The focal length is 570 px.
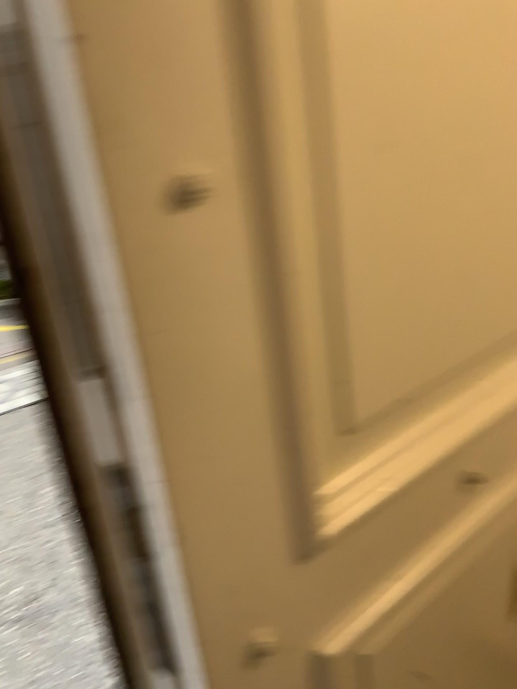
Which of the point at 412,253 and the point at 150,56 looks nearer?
the point at 150,56

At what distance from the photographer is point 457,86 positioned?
1.76 ft

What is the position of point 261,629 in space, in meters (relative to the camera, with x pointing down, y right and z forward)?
(0.27, 0.00, 0.53)

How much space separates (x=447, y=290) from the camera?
0.57 meters

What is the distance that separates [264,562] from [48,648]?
183cm

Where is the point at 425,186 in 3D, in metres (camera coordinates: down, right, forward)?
(-0.15, 0.17, 0.57)

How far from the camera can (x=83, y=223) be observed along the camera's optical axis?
0.38 meters

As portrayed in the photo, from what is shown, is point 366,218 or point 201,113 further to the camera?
point 366,218

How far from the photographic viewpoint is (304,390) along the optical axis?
49cm

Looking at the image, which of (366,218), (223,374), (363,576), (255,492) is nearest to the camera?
(223,374)

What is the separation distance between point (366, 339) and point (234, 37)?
36cm

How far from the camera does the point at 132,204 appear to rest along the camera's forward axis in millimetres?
377

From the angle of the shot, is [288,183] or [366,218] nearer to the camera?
[288,183]

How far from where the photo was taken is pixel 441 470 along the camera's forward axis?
0.61m

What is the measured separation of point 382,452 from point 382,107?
1.22ft

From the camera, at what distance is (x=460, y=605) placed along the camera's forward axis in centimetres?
78

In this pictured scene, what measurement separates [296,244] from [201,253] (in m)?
0.08

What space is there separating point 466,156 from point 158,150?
1.00ft

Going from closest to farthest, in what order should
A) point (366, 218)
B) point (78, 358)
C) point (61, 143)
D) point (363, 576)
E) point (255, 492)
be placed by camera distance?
point (61, 143), point (78, 358), point (255, 492), point (366, 218), point (363, 576)

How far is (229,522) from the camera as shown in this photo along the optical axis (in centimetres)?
48

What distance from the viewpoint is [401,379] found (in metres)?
0.65

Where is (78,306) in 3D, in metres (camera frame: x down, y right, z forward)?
(-0.02, -0.13, 0.41)

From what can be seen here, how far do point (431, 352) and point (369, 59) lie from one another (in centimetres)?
30
